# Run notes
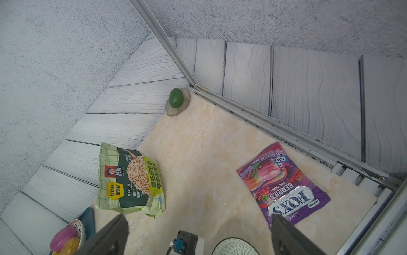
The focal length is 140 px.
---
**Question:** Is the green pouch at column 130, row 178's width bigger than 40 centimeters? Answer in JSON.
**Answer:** {"result": false}

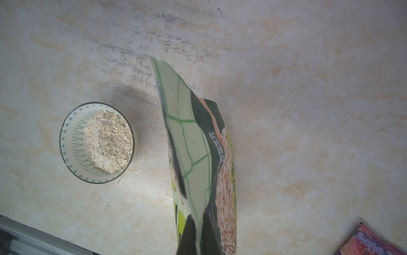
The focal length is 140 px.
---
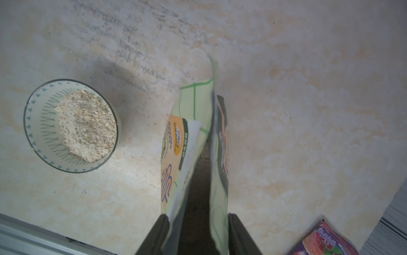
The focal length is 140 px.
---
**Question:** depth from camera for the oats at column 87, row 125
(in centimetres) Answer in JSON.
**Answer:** {"result_cm": 20.0}

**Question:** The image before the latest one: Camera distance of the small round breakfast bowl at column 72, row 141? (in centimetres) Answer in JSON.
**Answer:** {"result_cm": 22.4}

